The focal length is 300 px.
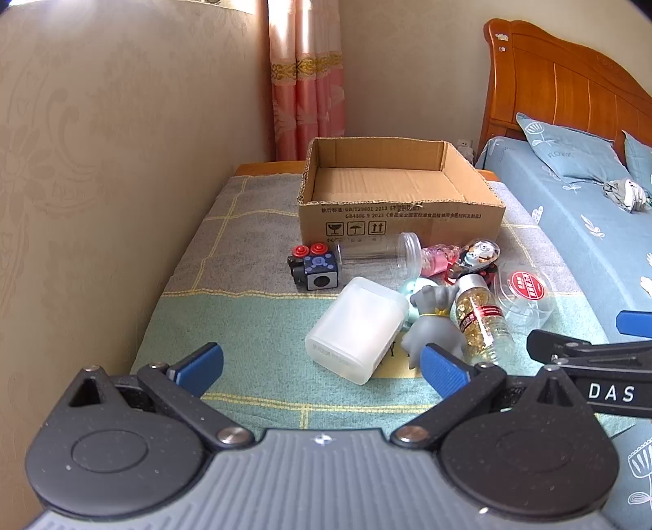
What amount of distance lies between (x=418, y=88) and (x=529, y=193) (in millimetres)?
754

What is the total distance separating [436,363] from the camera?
117mm

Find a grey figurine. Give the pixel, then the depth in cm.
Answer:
(436,321), 25.0 cm

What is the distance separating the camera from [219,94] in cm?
48.3

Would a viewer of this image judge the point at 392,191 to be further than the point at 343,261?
Yes

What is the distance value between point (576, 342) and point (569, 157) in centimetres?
129.0

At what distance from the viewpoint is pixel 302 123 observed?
0.783 meters

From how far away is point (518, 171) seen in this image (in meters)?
0.935

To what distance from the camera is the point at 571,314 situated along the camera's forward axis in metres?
0.289

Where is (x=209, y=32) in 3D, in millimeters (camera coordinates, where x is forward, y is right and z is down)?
(381, -198, -425)

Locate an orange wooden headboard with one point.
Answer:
(571, 82)

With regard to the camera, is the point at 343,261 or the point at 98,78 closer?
the point at 98,78

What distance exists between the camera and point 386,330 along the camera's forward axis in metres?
0.254

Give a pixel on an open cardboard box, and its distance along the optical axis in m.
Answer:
[401, 214], 0.330 m

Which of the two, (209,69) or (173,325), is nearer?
(173,325)

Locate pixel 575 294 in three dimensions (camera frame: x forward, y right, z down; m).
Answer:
(0.313, 0.352, 0.028)

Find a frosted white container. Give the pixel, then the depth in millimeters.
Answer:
(359, 330), 251 millimeters

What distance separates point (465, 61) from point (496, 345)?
58.03 inches

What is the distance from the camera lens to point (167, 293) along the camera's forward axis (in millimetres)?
344

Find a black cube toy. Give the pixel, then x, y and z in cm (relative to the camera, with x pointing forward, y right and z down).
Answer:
[313,267], at (32.7, -0.8, -0.6)

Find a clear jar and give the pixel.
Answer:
(378, 253)

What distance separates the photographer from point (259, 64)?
67.4 cm

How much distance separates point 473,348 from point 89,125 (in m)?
0.417
